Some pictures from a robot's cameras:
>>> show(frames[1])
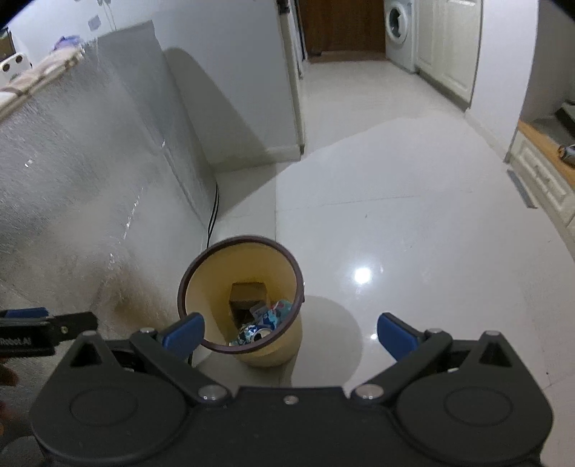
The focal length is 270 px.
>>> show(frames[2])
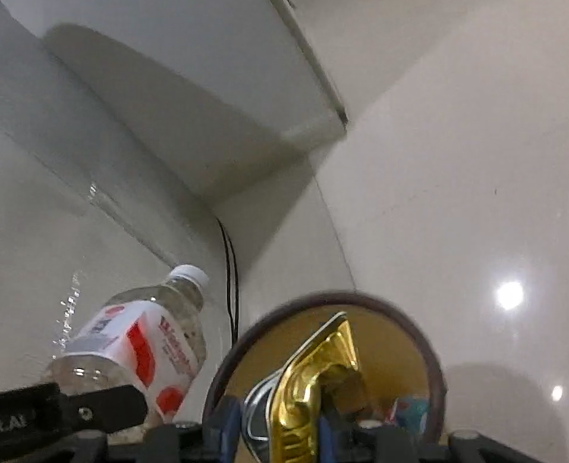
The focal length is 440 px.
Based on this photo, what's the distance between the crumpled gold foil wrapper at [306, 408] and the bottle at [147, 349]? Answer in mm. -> 128 mm
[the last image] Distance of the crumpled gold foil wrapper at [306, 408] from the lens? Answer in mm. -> 115 mm
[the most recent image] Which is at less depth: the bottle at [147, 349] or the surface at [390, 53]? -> the bottle at [147, 349]
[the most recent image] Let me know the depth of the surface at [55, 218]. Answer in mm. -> 519 mm
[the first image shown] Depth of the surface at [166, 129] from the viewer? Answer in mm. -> 651 mm
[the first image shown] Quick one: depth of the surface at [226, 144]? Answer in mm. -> 1039 mm
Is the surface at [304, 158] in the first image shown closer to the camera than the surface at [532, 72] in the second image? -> no
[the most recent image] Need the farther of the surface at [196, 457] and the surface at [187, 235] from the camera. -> the surface at [187, 235]
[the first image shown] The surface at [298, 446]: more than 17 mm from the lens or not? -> yes
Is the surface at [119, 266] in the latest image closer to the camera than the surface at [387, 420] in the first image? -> no
